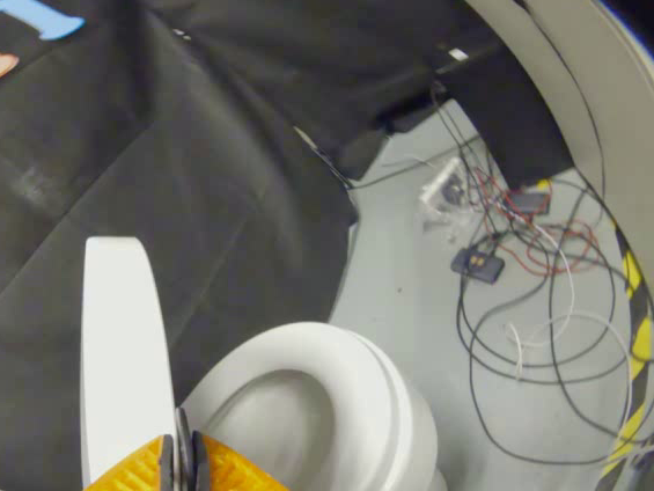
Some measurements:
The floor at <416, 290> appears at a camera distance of 843 millimetres.
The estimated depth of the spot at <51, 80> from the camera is 625 millimetres.
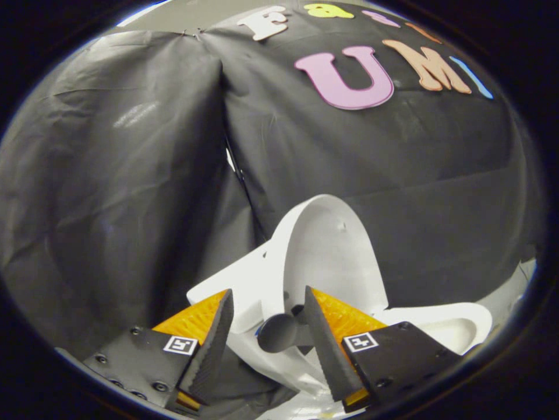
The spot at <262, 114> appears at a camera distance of 592 millimetres.
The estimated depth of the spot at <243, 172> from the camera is 653 millimetres.
